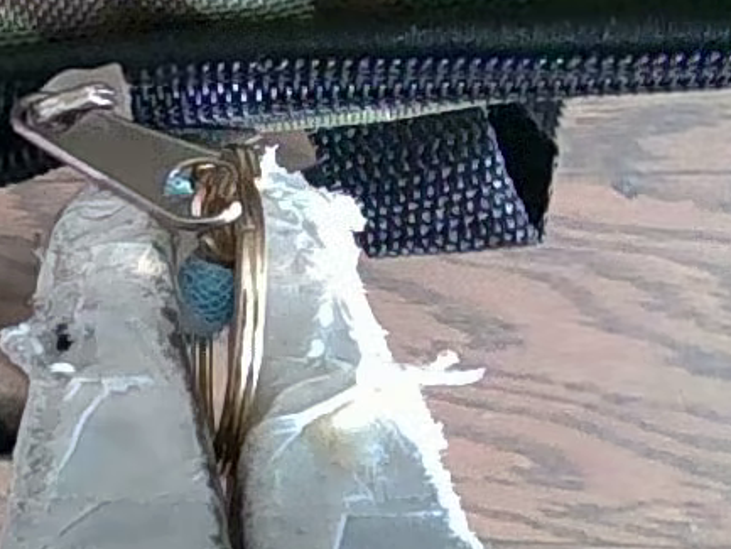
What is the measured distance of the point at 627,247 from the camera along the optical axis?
326 mm

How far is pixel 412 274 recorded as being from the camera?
32.5 cm

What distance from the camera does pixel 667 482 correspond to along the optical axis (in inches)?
14.35

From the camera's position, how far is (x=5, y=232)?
0.300 m

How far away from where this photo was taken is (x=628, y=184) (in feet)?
1.041

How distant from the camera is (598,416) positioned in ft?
1.154

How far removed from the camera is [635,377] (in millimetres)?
346

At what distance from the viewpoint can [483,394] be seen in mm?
346

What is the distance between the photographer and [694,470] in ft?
1.191
